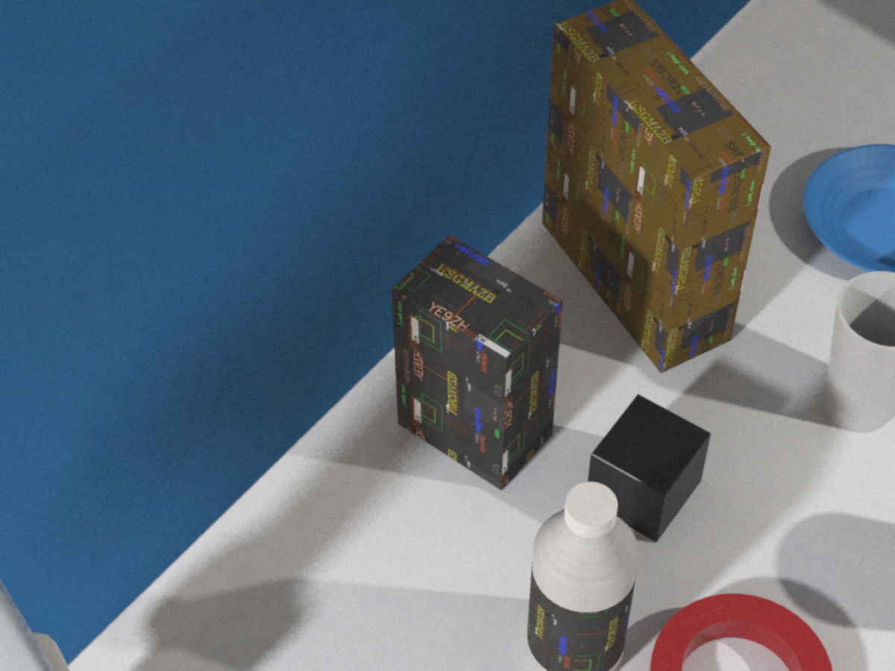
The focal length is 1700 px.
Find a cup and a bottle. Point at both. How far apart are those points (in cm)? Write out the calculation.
Cup: pixel (861, 359), depth ≈ 114.6 cm
Bottle: pixel (582, 584), depth ≈ 99.6 cm
Gap in the image plane ≈ 23.9 cm
Depth gap = 114.6 − 99.6 = 15.0 cm
Distance = √(gap in the image plane² + depth gap²) = √(23.9² + 15.0²) = 28.2 cm
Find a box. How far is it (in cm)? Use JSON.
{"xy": [649, 464], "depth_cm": 113.0}
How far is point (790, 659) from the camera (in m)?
1.095
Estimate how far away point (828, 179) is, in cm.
134.9
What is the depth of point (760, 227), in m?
1.340
